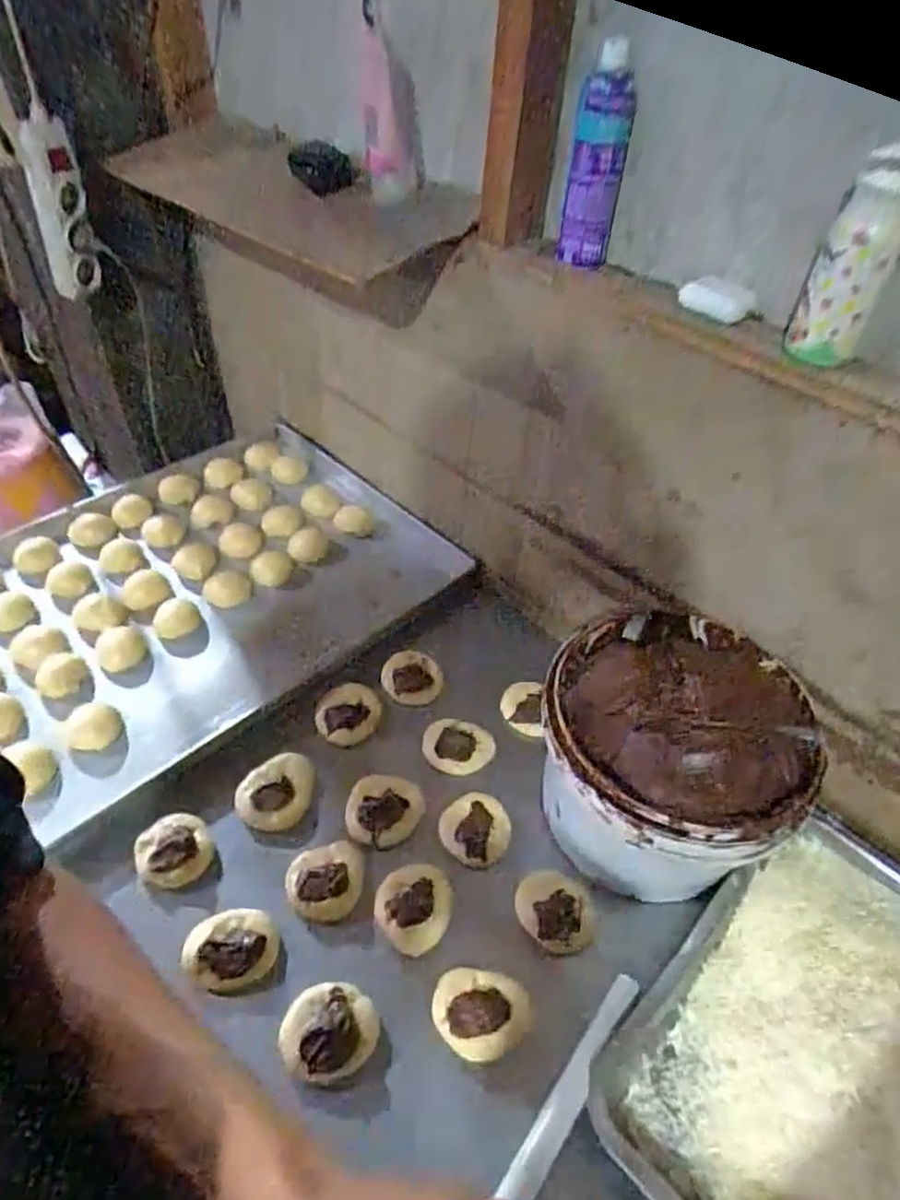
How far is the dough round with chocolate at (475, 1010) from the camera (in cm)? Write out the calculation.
Edges: (431, 1016), (532, 1016)
Actual size ≈ 7.9 cm
Size in the image = 532 − 431 = 101 px
Focal length ≈ 690 px
Distance from the camera = focal length × actual size ÷ size in the image = 690 × 7.9 ÷ 101 = 54.0 cm
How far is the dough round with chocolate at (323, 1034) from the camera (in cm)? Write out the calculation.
Edges: (329, 982), (329, 1086)
Actual size ≈ 8.0 cm
Size in the image = 1086 − 982 = 104 px
Distance from the camera = focal length × actual size ÷ size in the image = 690 × 8.0 ÷ 104 = 53.1 cm
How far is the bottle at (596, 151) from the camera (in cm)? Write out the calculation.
Edges: (618, 36), (579, 267)
Actual size ≈ 19.6 cm
Size in the image = √((618 − 579)² + (267 − 36)²) = 234 px
Distance from the camera = focal length × actual size ÷ size in the image = 690 × 19.6 ÷ 234 = 57.8 cm
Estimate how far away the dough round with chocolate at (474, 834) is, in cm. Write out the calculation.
Edges: (474, 792), (474, 868)
Actual size ≈ 7.2 cm
Size in the image = 868 − 792 = 76 px
Distance from the camera = focal length × actual size ÷ size in the image = 690 × 7.2 ÷ 76 = 65.4 cm
